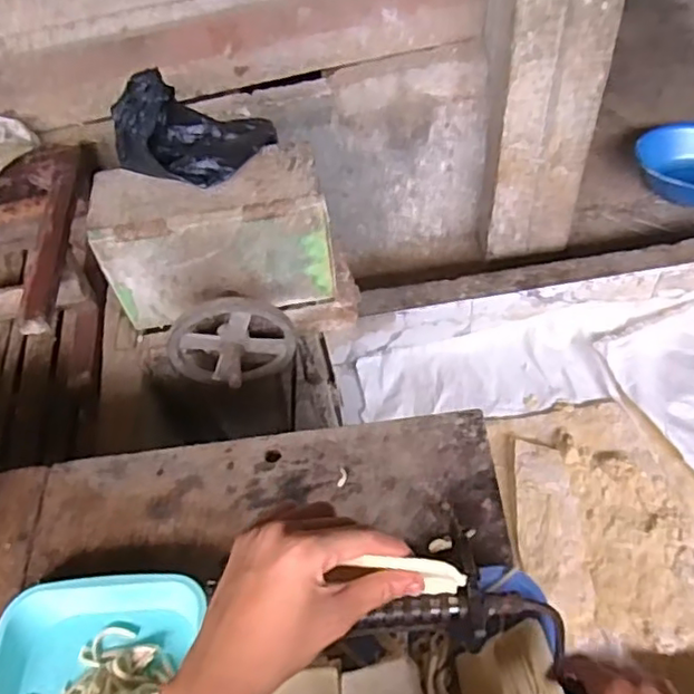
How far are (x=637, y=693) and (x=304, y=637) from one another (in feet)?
0.813

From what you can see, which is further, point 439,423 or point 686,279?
point 686,279

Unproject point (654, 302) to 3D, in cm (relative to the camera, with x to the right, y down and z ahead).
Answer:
(82.1, -11.8, 181.1)

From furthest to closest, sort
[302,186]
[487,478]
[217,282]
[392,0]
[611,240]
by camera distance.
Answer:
[611,240] > [392,0] > [217,282] > [302,186] > [487,478]

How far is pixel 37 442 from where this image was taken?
1320mm

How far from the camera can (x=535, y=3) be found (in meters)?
1.437

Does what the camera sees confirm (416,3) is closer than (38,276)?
No

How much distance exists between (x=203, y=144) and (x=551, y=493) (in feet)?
3.362

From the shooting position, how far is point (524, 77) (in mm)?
1569

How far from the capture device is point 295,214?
100.4 cm

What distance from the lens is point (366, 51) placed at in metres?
1.724

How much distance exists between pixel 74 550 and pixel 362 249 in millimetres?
1471

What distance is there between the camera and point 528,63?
1.539m

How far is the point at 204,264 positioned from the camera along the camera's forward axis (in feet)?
3.502

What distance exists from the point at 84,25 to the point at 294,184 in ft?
2.882

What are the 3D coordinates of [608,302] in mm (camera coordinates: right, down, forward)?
(687, -116, 1782)

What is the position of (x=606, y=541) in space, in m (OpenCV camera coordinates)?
(0.562, 0.422, 1.469)

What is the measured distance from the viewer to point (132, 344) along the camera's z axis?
3.755ft

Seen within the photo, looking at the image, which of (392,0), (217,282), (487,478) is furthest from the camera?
(392,0)

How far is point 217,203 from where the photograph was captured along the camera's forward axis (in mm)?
980

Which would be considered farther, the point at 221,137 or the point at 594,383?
the point at 594,383

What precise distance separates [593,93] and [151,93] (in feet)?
3.545

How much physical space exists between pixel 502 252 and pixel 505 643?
60.31 inches
